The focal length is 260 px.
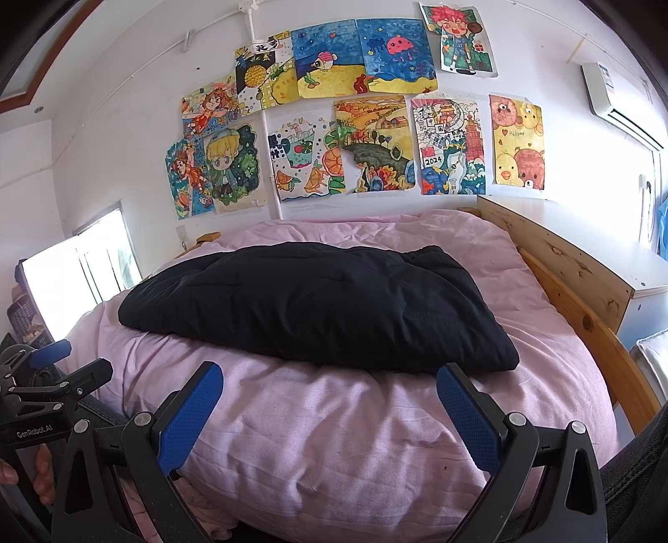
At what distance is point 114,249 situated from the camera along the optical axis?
1.28m

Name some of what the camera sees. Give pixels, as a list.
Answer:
- white cabinet (643, 293)

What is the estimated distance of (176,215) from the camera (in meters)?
1.06

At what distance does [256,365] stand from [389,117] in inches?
34.77

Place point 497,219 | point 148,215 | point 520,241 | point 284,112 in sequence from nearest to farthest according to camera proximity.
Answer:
point 520,241 < point 497,219 < point 284,112 < point 148,215

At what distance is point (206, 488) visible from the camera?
0.18 metres

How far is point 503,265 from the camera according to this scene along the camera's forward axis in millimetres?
443

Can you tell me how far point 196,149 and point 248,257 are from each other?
3.119 feet

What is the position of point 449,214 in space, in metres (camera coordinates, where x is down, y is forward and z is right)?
(-0.229, 0.686, 0.355)

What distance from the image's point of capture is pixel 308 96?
70.9 cm

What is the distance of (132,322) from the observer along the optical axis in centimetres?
30.0

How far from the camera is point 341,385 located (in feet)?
0.78

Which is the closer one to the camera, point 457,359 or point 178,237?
point 457,359

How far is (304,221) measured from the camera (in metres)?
0.91

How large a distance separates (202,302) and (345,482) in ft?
0.76

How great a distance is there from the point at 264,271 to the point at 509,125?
3.381 ft

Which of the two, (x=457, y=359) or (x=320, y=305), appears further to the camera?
(x=320, y=305)

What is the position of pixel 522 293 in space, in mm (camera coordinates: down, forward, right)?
(4, 361, 337)
